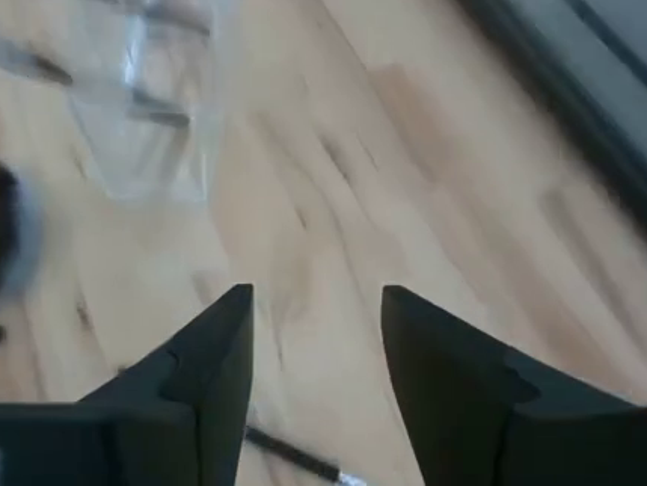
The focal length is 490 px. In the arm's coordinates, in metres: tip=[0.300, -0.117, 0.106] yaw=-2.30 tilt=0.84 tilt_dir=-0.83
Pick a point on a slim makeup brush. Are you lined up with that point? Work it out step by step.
Slim makeup brush: pixel (264, 441)
Spot straight below the gripper: (262, 382)
Offset right in the picture: about 0.001 m
Offset up in the picture: about -0.025 m
Picture right, in the arm's axes = (cos(yaw), sin(yaw)) = (cos(-2.30), sin(-2.30)) = (-0.666, -0.746)
Picture up, in the arm's axes = (-sin(yaw), cos(yaw)) = (0.746, -0.666)
Move = offset right * picture right + offset up * picture up = 0.001 * (-0.666, -0.746) + (-0.025) * (0.746, -0.666) = (-0.019, 0.016) m
Target = tip + move = (0.300, -0.117) + (-0.019, 0.016) = (0.281, -0.101) m
Distance to move = sqrt((-0.019)^2 + 0.016^2) = 0.025 m
Lined up (within 0.02 m)? 0.025 >= 0.02, so no
